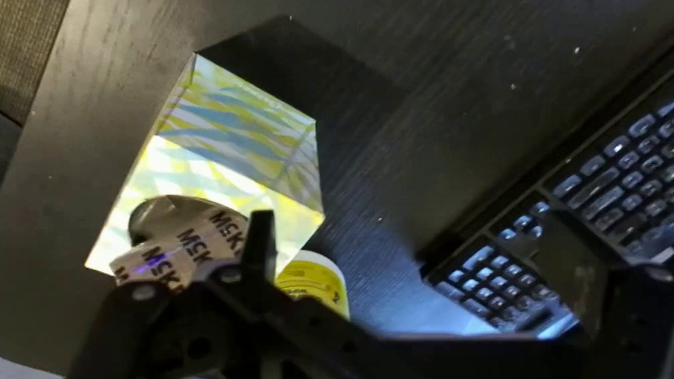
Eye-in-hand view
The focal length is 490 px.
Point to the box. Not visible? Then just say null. (236, 126)
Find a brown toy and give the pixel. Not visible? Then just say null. null
